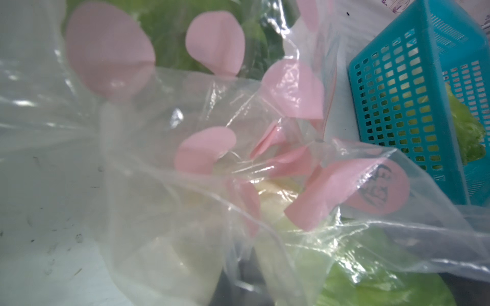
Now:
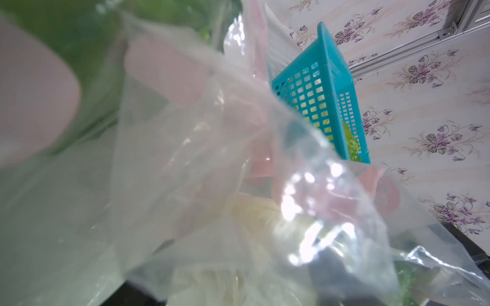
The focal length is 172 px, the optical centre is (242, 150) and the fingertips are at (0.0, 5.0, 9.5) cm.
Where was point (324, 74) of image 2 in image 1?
[423, 41]
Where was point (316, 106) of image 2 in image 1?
[410, 85]
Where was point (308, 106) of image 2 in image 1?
[399, 84]
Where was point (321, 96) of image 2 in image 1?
[417, 69]
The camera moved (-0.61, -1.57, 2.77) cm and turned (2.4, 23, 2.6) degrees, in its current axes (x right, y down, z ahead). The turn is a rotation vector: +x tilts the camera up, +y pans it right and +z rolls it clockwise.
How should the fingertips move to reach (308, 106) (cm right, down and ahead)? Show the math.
Match in image 1: (399, 84)
Lens distortion: small
With the camera's turn undone = (399, 84) rotated by (-2.4, -23, -2.6) degrees = (299, 101)
Shift in x = 299 - 308 = -9 px, too small to triangulate
Depth by eye ~ 27.5 cm
Right of the camera ~ 10.7 cm
Down from the camera ~ -6.6 cm
From the fingertips = (right, down, depth) - fingertips = (10.7, -6.6, 27.5) - (0.0, 5.0, 9.5) = (10.7, -11.6, 18.0) cm
Between the fingers? no
